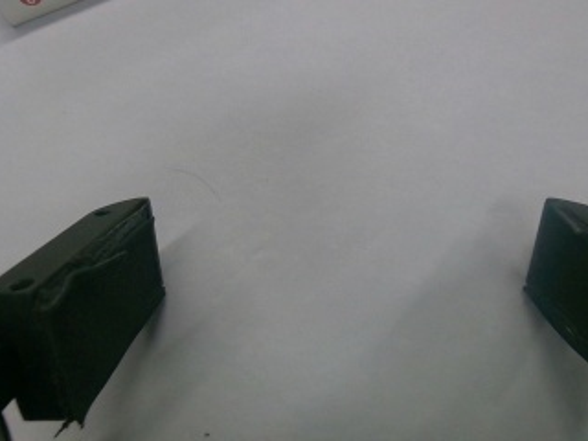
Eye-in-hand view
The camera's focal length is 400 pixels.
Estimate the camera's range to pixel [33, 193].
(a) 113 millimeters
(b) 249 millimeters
a
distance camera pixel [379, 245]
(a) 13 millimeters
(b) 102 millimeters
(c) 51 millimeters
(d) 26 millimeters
b
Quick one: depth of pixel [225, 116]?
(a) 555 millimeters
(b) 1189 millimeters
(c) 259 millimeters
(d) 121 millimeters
d
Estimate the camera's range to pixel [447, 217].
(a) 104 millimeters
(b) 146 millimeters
a
